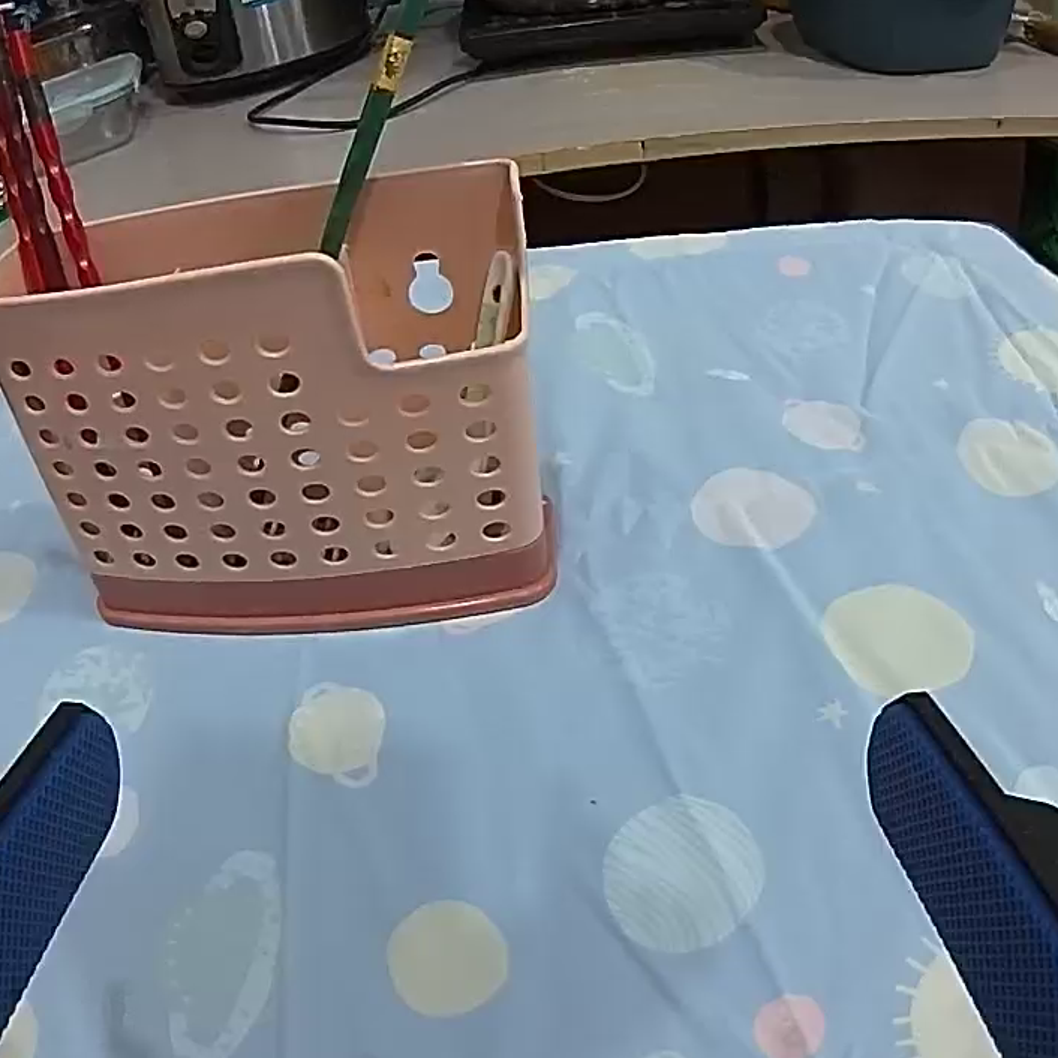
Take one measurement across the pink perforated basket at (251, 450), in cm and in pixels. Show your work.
Physical size ≈ 16.0 cm
Edges: (237, 195), (297, 632)
Size in pixels = √((297 − 237)² + (632 − 195)²) = 441 px
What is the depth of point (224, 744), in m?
0.30
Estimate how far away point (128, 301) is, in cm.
26.0
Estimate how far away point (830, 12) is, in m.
0.69
